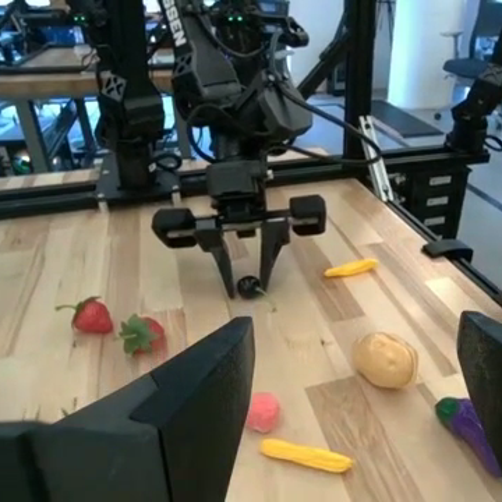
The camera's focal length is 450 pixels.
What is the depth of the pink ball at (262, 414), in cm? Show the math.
Physical span ≈ 2.9 cm
Endpoints: (258, 432), (269, 393)
Span in pixels = √((269 − 258)² + (432 − 393)²) = 41 px
Distance from the camera = focal length × physical span ÷ span in pixels = 450 × 2.9 ÷ 41 = 31.8 cm
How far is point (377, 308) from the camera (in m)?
0.476
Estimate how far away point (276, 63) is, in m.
0.509
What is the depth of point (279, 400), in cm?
36.7
